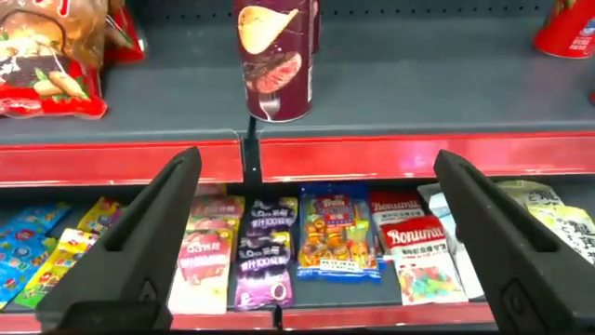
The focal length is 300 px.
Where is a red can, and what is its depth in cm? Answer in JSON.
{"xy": [562, 40], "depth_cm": 37.4}
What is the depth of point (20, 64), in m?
0.296
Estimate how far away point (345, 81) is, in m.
0.346
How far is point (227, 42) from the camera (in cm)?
43.3
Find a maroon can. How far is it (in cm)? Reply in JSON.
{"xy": [275, 22], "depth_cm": 22.7}
